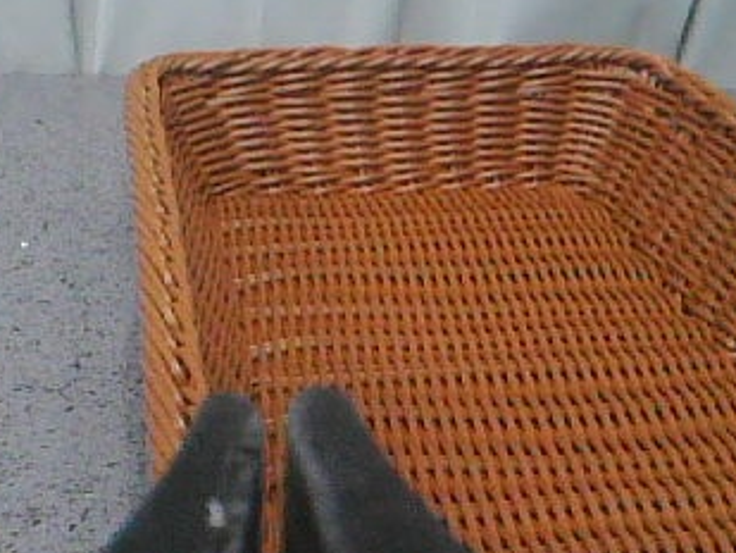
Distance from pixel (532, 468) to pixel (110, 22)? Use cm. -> 37.0 centimetres
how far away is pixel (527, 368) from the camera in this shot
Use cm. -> 40.5 centimetres
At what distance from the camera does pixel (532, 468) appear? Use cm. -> 36.2 centimetres
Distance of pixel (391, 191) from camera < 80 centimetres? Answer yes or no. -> yes
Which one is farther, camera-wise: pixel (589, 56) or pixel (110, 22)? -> pixel (110, 22)
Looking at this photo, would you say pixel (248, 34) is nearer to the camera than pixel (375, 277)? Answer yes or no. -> no
